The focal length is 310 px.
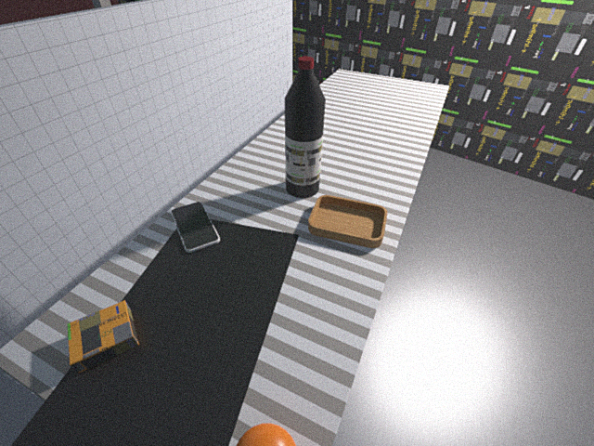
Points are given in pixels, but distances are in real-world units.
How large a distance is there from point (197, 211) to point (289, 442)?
1.705 ft

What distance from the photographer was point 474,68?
2.080 metres

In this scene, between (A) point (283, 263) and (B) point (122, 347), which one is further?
(A) point (283, 263)

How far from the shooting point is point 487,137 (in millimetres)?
2253

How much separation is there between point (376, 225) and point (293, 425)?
43.7 cm

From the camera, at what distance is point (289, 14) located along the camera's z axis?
58.22 inches

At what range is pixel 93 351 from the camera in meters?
0.464

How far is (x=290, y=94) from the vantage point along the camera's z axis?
25.14 inches

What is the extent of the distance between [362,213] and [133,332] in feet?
1.714

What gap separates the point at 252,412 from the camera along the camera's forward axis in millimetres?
434

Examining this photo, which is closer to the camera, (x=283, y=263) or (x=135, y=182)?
(x=283, y=263)

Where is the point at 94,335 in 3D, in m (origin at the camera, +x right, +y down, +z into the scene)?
(-0.313, 0.174, 0.482)

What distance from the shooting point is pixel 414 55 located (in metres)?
2.260

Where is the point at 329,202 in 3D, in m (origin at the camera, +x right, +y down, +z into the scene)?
(0.078, -0.051, 0.766)

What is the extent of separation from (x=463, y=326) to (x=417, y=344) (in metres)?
0.243

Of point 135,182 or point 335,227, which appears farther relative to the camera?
point 135,182

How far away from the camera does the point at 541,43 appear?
181.8 centimetres
